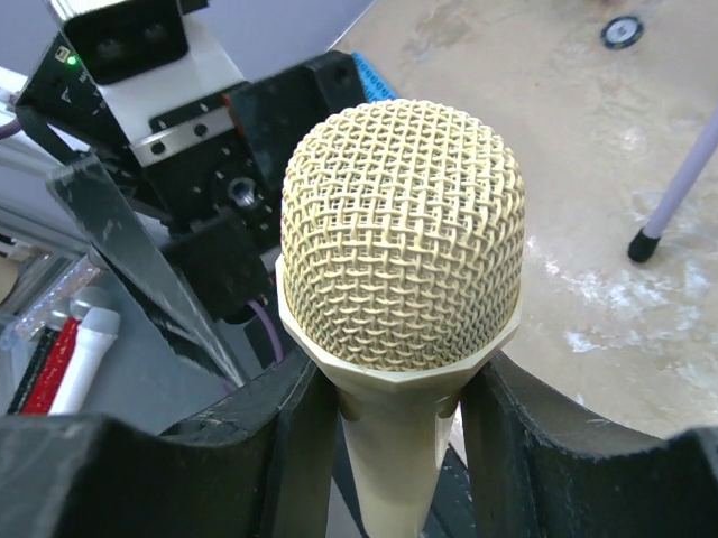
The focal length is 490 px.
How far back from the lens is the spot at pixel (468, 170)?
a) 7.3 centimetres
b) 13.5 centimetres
a) 7.3 centimetres
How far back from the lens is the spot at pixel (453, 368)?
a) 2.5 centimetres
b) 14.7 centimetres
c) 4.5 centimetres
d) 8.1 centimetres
d) 8.1 centimetres
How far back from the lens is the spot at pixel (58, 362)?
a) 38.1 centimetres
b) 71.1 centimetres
b) 71.1 centimetres
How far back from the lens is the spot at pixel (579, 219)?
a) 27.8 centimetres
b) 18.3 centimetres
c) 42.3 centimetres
c) 42.3 centimetres
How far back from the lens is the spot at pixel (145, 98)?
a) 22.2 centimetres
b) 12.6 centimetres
a) 22.2 centimetres
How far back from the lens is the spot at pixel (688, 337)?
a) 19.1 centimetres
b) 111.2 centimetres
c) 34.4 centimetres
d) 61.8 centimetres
c) 34.4 centimetres
